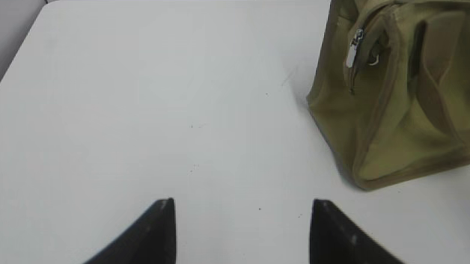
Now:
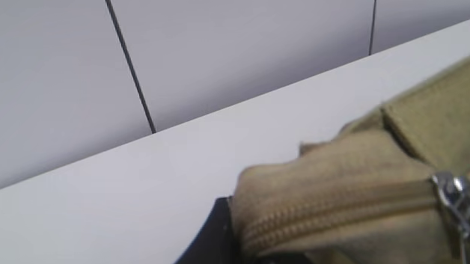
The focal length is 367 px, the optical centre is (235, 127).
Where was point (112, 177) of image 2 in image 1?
[224, 15]
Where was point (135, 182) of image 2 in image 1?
[237, 21]
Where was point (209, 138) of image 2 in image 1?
[291, 12]
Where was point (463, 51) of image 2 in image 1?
out of view
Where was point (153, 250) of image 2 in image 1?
[240, 55]
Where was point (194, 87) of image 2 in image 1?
out of view
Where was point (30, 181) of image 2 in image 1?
[174, 2]
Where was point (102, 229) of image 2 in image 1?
[213, 37]
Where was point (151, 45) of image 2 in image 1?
out of view
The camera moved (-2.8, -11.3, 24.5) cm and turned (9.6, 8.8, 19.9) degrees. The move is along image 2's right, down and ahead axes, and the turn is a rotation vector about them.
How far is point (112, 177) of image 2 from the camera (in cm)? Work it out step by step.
Match in image 1: (224, 15)
Lens distortion: small
With the camera's turn undone = (224, 15) rotated by (-9.6, -8.8, -19.9) degrees = (142, 97)
Shift in y = 97 − 177 = -80 px
Pixels from centre = 97 − 127 = -30 px
Depth = (focal length × move down − pixels from centre × move ahead) ÷ shift = (367 × (-11.3) − (-30) × 24.5) ÷ (-80) = (-4147.1 − (-735)) ÷ (-80) = -3412.1 ÷ (-80) = 42.7 cm
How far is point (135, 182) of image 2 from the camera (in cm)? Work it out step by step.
Match in image 1: (237, 21)
Lens distortion: small
With the camera's turn undone = (237, 21) rotated by (-9.6, -8.8, -19.9) degrees = (157, 98)
Shift in y = 98 − 182 = -84 px
Pixels from centre = 98 − 127 = -29 px
Depth = (focal length × move down − pixels from centre × move ahead) ÷ shift = (367 × (-11.3) − (-29) × 24.5) ÷ (-84) = (-4147.1 − (-710.5)) ÷ (-84) = -3436.6 ÷ (-84) = 40.9 cm
